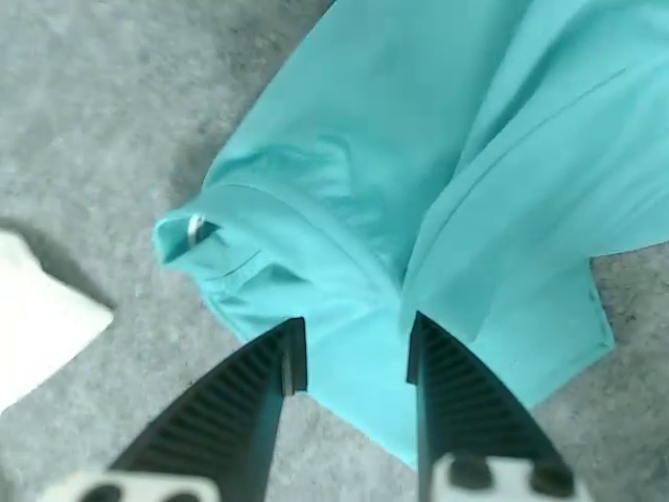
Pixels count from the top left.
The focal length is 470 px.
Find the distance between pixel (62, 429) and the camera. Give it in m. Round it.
0.24 m
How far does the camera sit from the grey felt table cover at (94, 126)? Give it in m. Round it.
0.20 m
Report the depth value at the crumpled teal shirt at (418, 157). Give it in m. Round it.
0.19 m
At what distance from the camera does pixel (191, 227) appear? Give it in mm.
198 mm
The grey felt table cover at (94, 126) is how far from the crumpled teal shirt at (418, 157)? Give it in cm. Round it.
13 cm
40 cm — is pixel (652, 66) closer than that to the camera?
yes
